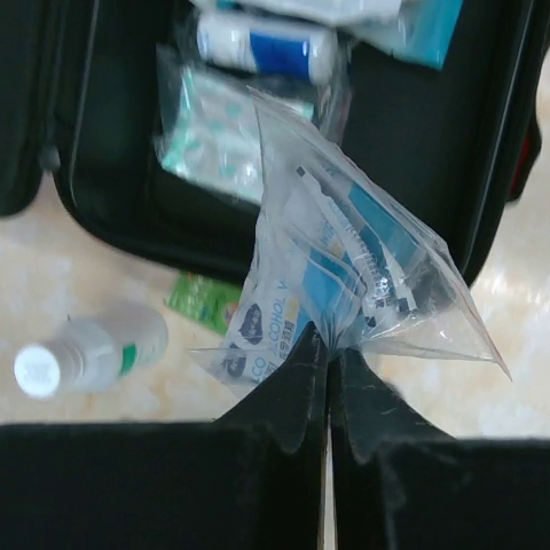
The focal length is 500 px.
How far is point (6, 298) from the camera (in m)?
0.376
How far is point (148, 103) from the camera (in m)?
0.315
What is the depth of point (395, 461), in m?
0.034
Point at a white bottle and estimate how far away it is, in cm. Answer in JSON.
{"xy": [105, 344], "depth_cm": 29.0}
